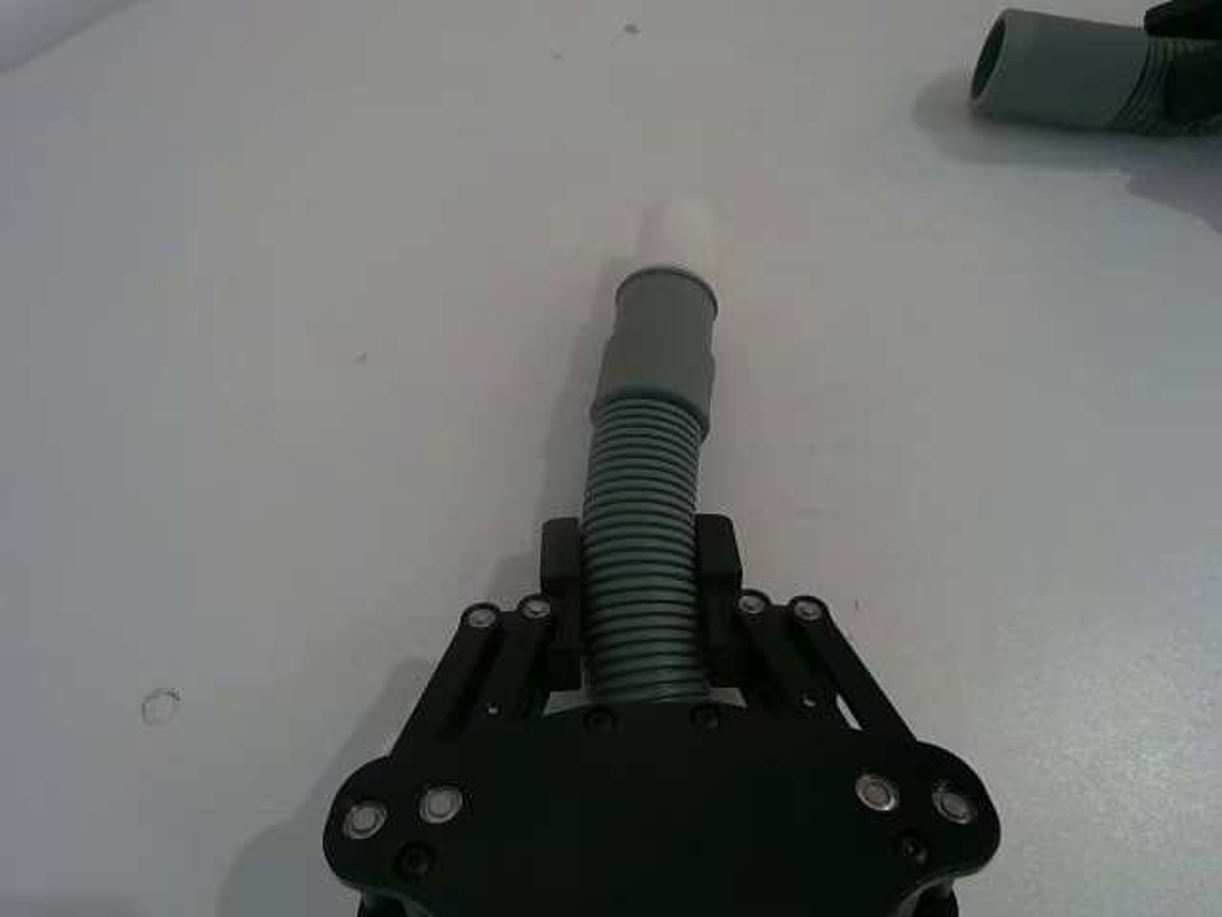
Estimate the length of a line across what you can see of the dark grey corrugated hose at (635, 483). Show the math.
Actual size ≈ 2.2 cm
Endpoints: (586, 483), (696, 485)
Apparent size = √((696 − 586)² + (485 − 483)²) = 110 px
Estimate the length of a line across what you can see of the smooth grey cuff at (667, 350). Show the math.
Actual size ≈ 2.3 cm
Endpoints: (610, 338), (715, 361)
Apparent size = √((715 − 610)² + (361 − 338)²) = 107 px
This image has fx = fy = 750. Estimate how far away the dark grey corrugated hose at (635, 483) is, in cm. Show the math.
Distance from the camera = focal length × actual size / apparent size = 750 × 2.2 / 110 = 15.0 cm
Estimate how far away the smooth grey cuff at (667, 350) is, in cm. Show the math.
Distance from the camera = focal length × actual size / apparent size = 750 × 2.3 / 107 = 16.1 cm
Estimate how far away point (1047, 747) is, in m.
0.13
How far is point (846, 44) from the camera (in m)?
0.26
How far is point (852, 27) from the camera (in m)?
0.27
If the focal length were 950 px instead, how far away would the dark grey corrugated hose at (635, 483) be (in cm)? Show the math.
Distance from the camera = focal length × actual size / apparent size = 950 × 2.2 / 110 = 19.0 cm
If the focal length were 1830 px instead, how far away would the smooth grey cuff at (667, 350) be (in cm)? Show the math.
Distance from the camera = focal length × actual size / apparent size = 1830 × 2.3 / 107 = 39.3 cm
